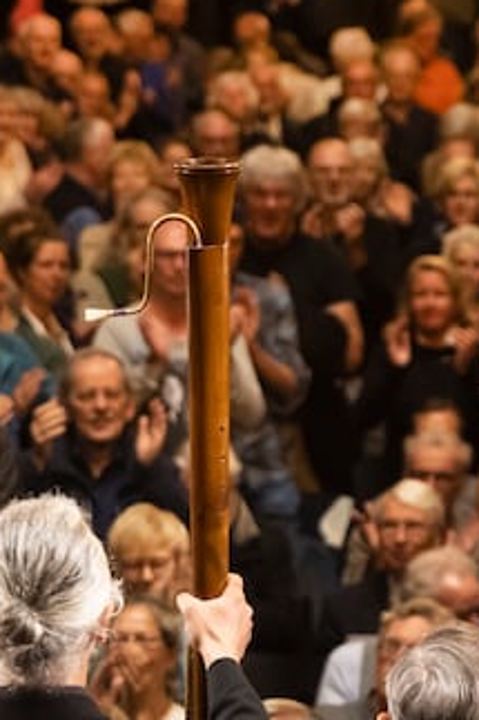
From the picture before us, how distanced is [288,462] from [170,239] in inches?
42.1

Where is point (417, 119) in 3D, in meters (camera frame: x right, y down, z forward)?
(0.80, -1.08, 20.32)

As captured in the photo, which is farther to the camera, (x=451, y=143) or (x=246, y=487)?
(x=451, y=143)

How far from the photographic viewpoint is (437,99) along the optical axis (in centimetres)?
2205

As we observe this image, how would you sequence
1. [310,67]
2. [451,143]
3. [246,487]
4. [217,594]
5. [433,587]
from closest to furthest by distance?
[217,594], [433,587], [246,487], [451,143], [310,67]

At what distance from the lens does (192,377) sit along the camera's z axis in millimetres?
5648

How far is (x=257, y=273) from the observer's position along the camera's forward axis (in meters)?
15.0

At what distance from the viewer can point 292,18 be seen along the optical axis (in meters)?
24.7

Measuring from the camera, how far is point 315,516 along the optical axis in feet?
45.0

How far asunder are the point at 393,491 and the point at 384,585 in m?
0.25

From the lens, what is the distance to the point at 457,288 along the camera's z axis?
14.5 metres

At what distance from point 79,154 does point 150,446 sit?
535 centimetres

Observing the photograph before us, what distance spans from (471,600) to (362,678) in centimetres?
36

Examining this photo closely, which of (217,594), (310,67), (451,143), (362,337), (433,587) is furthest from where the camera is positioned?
(310,67)

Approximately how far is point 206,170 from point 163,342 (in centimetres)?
759

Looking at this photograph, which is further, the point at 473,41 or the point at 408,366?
the point at 473,41

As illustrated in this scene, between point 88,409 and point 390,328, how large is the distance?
99.7 inches

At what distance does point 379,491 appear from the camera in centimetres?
1391

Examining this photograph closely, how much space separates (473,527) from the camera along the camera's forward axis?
489 inches

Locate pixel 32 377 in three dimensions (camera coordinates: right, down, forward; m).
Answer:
(-0.59, 0.05, 12.91)

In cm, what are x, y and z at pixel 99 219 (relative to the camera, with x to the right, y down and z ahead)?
(-52, -52, 1681)

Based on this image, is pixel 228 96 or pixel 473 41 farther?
pixel 473 41

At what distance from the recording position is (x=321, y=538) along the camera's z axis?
1333 cm
